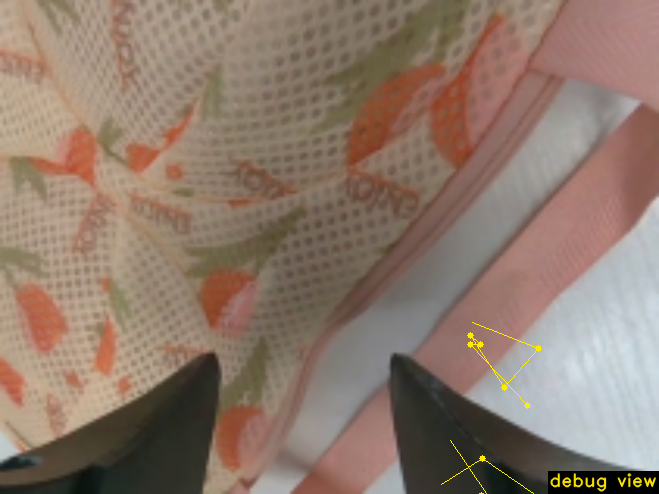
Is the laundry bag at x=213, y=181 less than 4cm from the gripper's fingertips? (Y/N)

N.

